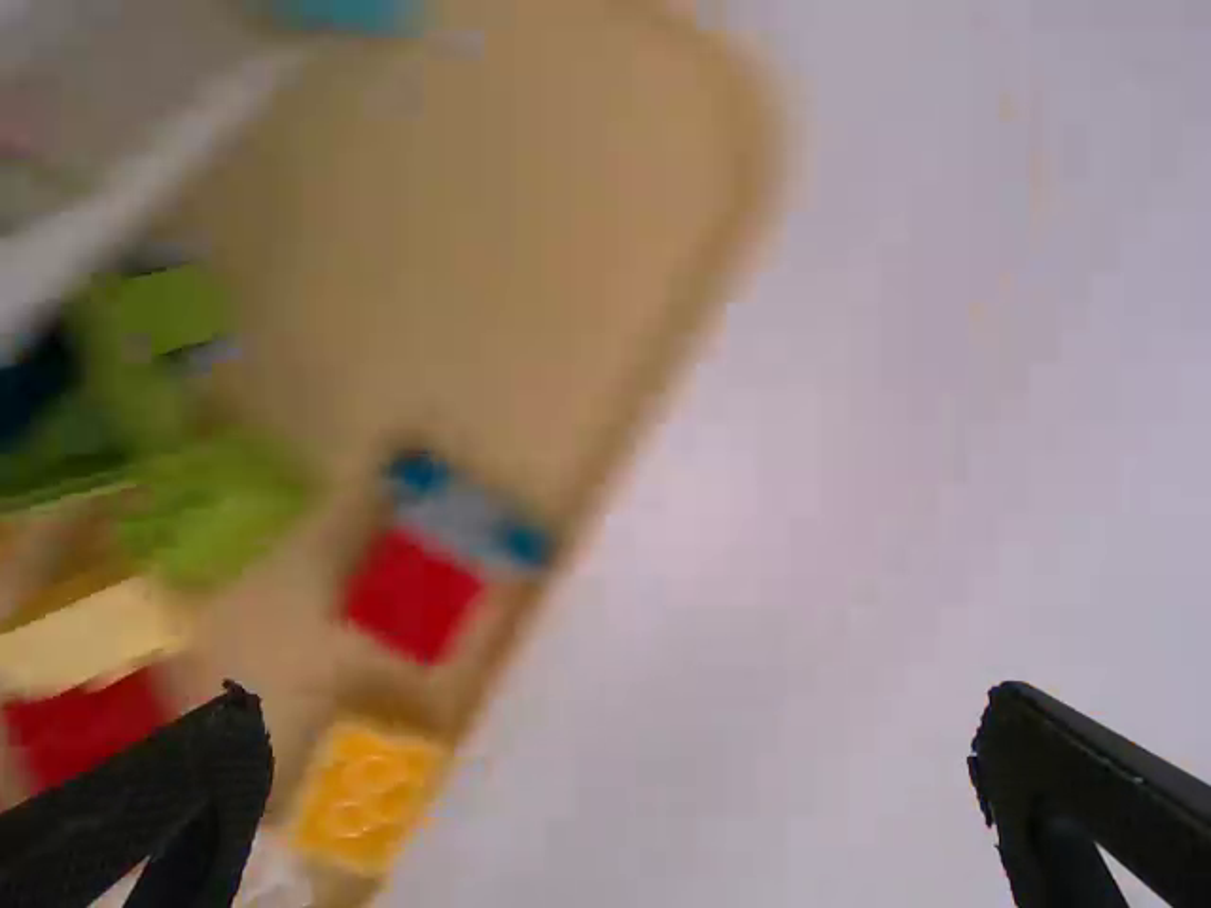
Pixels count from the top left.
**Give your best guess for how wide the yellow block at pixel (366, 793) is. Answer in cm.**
4.0

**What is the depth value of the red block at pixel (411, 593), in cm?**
21.0

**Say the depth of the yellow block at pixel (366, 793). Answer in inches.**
9.2

